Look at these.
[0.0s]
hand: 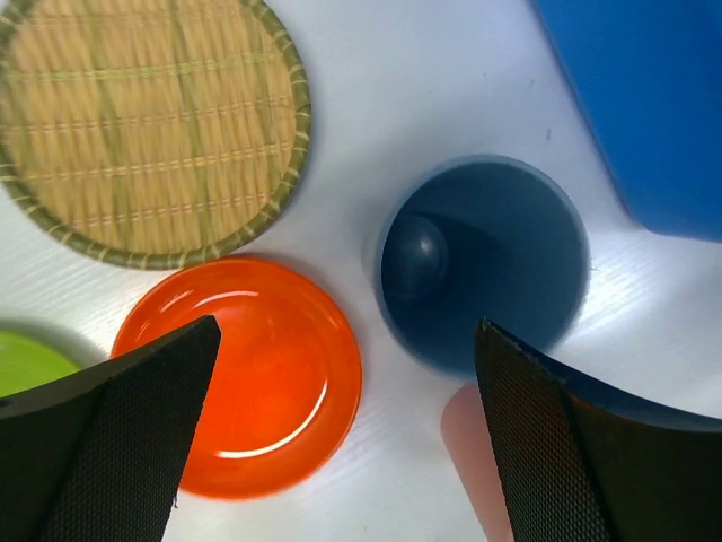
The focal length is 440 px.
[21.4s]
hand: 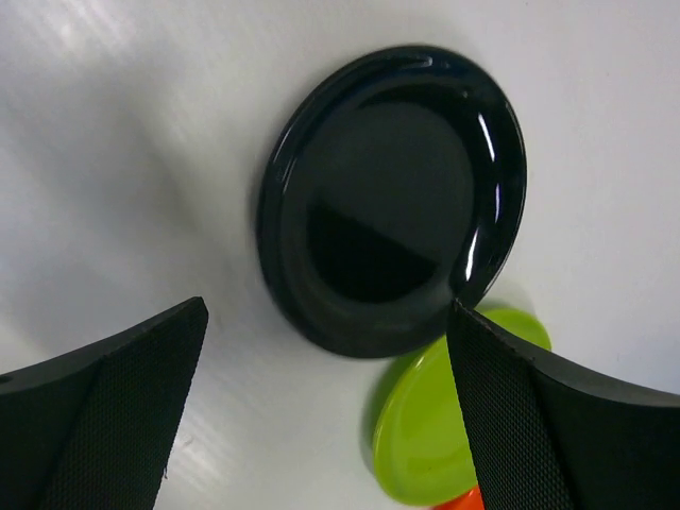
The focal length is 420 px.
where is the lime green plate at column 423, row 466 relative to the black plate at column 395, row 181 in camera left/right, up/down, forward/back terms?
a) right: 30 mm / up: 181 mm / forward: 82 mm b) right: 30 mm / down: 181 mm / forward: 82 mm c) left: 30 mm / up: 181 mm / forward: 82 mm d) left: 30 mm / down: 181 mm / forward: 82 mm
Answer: b
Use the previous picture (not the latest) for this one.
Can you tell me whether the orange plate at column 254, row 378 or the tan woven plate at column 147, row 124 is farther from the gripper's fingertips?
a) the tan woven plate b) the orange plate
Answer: a
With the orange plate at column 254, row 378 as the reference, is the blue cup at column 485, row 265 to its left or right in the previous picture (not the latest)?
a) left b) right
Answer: b
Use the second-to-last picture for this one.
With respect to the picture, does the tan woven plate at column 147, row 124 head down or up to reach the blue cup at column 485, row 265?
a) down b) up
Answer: a
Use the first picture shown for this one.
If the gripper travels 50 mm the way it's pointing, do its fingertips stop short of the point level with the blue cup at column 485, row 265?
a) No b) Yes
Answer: b
